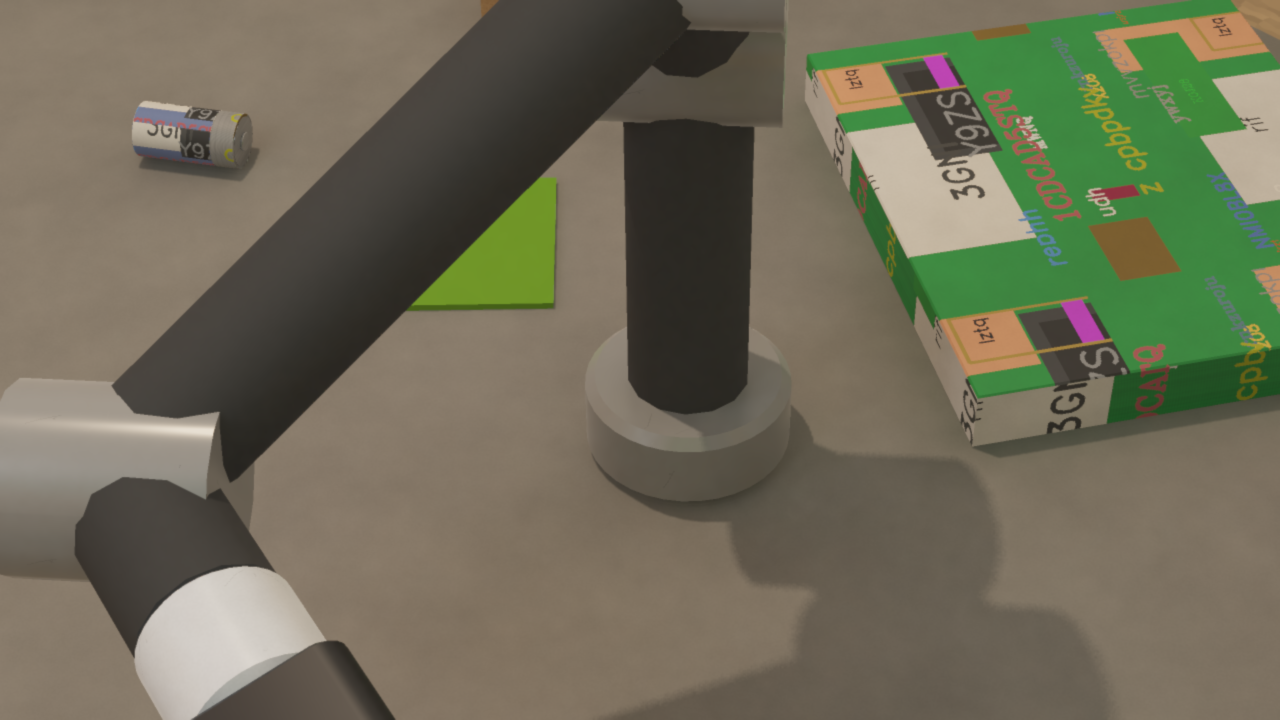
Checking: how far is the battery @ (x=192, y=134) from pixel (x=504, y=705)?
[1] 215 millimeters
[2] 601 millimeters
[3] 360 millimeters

3

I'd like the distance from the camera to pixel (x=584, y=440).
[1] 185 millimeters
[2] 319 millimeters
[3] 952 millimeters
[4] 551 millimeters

3

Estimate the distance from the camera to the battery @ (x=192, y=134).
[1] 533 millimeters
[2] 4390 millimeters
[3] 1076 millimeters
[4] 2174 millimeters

3

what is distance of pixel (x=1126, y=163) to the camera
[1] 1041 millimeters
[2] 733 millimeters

1

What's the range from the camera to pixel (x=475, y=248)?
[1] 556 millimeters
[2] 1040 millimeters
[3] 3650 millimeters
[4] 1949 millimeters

2

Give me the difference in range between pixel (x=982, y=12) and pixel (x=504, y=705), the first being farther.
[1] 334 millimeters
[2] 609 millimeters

1

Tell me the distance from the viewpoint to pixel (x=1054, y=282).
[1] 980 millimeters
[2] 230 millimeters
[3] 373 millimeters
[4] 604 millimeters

1

